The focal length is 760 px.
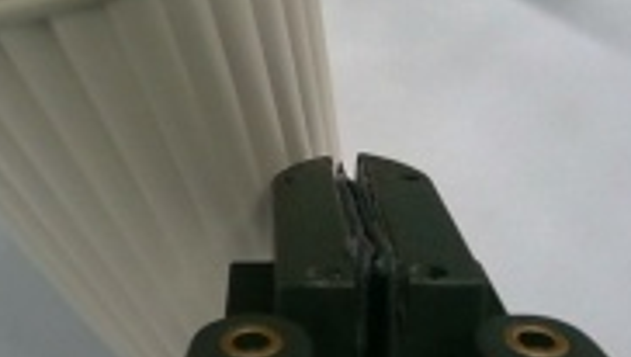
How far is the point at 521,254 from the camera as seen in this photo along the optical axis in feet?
0.56

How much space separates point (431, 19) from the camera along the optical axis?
8.34 inches

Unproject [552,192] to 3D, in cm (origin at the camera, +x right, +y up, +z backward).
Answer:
(5.5, -0.3, -17.7)

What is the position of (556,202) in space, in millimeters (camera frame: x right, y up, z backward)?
(55, -6, -176)

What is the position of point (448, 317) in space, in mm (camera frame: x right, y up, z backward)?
(13, -14, -77)

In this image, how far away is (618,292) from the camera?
6.39 inches

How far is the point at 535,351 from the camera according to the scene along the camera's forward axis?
7.1 cm

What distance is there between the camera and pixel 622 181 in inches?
6.96

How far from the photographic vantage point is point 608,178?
6.99 inches

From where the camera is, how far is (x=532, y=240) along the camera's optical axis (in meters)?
0.17

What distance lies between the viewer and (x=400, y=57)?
0.20 metres

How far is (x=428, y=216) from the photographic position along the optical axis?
0.09m
